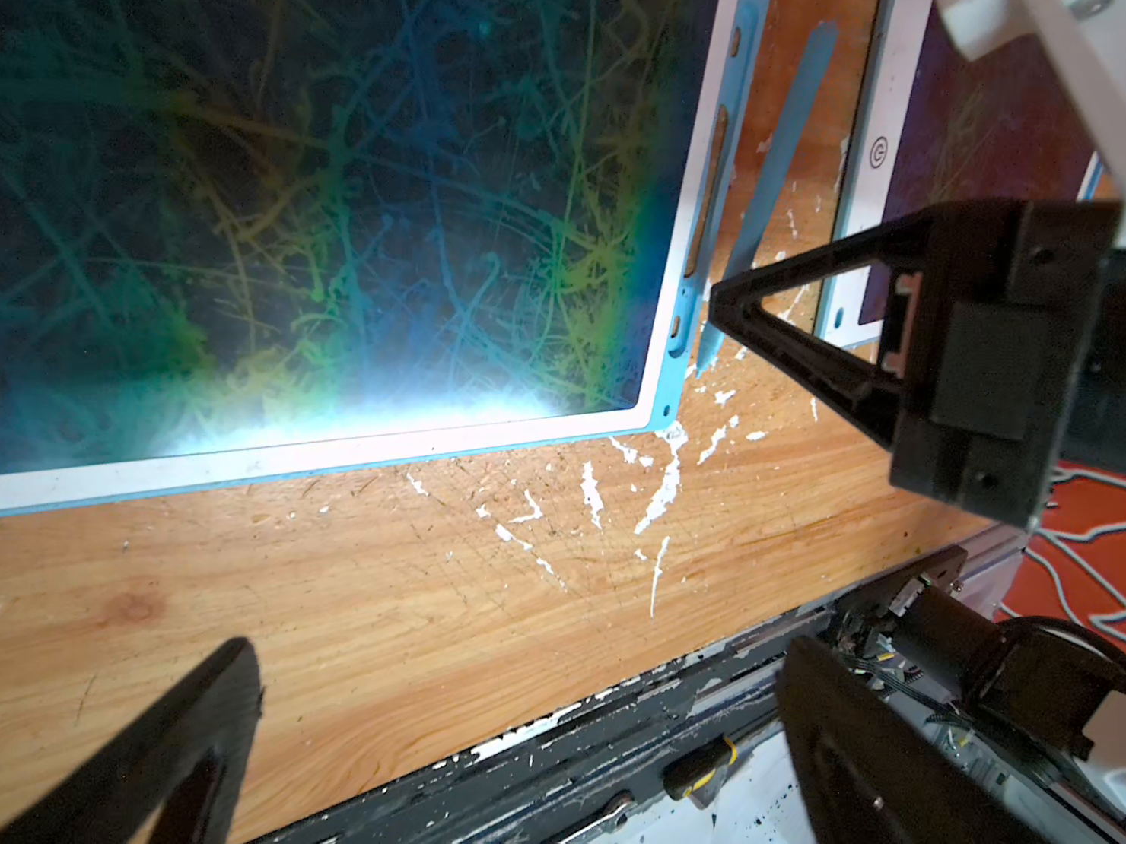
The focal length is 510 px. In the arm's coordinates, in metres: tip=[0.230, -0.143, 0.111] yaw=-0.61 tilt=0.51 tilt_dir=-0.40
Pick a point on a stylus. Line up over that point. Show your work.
Stylus: pixel (782, 145)
Where the gripper would land: (381, 446)
Gap right in the image ≈ 0.174 m
Gap up in the image ≈ 0.088 m
Image right, in the arm's axes = (cos(yaw), sin(yaw)) = (cos(-0.61), sin(-0.61)) = (0.820, -0.573)
Image up, in the arm's axes = (-sin(yaw), cos(yaw)) = (0.573, 0.820)
Move = gap right * image right + gap up * image up = 0.174 * (0.820, -0.573) + 0.088 * (0.573, 0.820) = (0.193, -0.028) m
New position = tip + move = (0.230, -0.143) + (0.193, -0.028) = (0.423, -0.171) m
Distance to move = sqrt(0.193^2 + (-0.028)^2) = 0.195 m
Lined up to begin with (within 0.02 m)? 0.195 >= 0.02, so no
